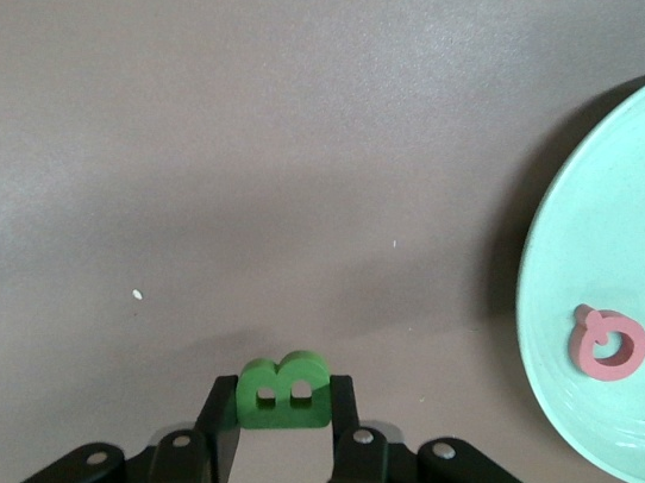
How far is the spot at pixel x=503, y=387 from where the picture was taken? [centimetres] About 22.6 cm from the camera.
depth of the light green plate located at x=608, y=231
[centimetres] That's 20.8 cm.
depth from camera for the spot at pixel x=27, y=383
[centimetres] 21.6 cm, roughly.
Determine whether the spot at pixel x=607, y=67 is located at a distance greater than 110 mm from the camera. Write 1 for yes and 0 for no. 1
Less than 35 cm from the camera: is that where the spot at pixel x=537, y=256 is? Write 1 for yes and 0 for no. 1
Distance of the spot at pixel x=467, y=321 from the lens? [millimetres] 218 mm from the camera.
